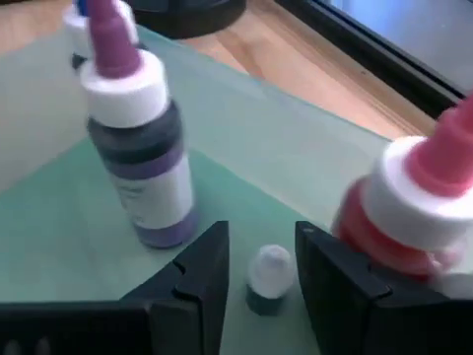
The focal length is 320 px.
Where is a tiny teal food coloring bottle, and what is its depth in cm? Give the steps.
Location: (268, 279)
Opposite edges: (248, 278), (293, 281)
Span in the image = √((293 - 248)² + (281 - 278)²) = 45 px
Actual span ≈ 1.9 cm
Distance from the camera = focal length × actual span / span in the image = 320 × 1.9 / 45 = 13.5 cm
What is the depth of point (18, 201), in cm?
18.8
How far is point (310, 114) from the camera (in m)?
0.237
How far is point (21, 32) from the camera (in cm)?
31.4
